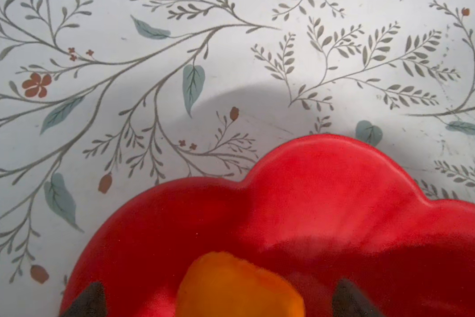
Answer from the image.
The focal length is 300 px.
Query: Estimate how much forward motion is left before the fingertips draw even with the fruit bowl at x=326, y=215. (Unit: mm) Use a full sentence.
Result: The fingertips would draw level with the fruit bowl after a forward move of 56 mm.
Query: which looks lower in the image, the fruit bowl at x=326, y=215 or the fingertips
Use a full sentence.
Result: The fingertips are lower in the image.
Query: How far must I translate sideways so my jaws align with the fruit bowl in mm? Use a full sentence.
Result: To be in line with the fruit bowl, the fingertips should slide 57 mm to the right.
